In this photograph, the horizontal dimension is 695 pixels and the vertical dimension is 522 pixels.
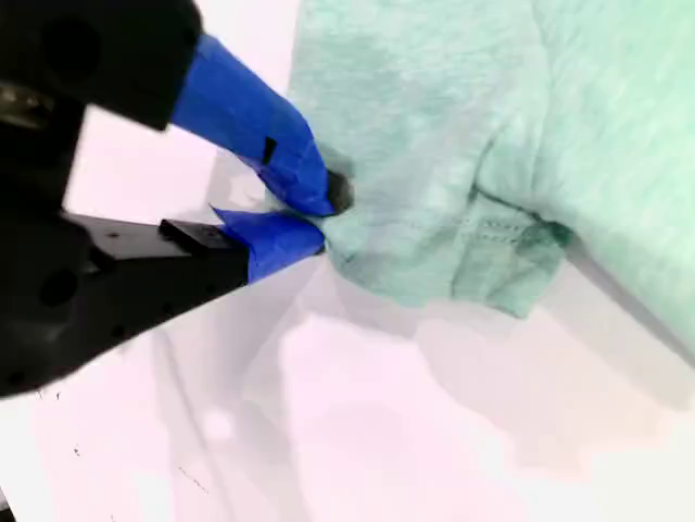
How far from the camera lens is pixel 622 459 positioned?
80 mm

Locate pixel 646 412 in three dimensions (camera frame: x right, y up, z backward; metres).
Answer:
(0.044, -0.029, -0.077)

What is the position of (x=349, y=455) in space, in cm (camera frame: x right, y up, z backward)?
(-0.5, -5.4, -11.4)

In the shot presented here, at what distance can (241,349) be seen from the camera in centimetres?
13.0

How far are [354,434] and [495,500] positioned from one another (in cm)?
3.4

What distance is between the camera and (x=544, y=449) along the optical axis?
3.46 inches

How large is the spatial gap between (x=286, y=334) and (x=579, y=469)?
71mm

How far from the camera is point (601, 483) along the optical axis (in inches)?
3.27

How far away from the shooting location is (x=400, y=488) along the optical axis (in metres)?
0.107

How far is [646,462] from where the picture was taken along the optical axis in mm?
78

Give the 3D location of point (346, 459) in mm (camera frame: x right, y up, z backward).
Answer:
(-6, -55, -114)

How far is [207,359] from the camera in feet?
0.450

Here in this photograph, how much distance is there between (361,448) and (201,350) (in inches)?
2.27

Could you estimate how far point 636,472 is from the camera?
7.9 cm

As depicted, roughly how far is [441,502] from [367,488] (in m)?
0.019

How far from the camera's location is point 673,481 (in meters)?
0.077
